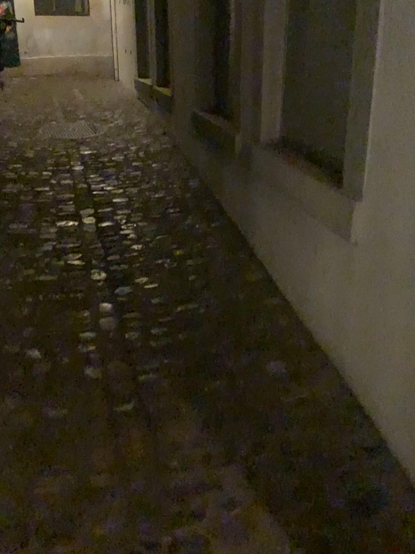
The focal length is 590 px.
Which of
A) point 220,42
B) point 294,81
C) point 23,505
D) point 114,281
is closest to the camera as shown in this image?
point 23,505

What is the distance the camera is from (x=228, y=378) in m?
2.11

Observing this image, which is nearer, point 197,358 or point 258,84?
point 197,358

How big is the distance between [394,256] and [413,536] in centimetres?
72

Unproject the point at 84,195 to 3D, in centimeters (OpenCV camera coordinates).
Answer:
(-82, -55, 388)

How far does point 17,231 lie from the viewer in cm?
328

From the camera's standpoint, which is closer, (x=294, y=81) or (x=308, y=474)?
(x=308, y=474)

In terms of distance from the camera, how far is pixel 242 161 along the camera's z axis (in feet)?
10.4

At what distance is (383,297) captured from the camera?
1740 mm

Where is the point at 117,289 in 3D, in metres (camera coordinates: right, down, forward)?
(-0.42, 0.06, 2.71)

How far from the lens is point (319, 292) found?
223 centimetres

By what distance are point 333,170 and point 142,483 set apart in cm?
130

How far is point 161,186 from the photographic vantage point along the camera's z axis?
4.03 metres

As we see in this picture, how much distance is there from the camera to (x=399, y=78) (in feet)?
5.02

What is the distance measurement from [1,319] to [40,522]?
3.54 feet

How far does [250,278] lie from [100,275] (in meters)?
0.72

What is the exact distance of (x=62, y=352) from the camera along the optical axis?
2.25m

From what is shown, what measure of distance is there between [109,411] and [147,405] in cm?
13

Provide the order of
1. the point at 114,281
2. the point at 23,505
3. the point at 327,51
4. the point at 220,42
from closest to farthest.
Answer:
the point at 23,505
the point at 327,51
the point at 114,281
the point at 220,42

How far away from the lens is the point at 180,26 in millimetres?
4063

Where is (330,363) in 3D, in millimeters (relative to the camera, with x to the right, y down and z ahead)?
(446, 314, 2154)

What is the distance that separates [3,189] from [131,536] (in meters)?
2.95

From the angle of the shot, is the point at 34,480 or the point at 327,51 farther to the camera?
the point at 327,51
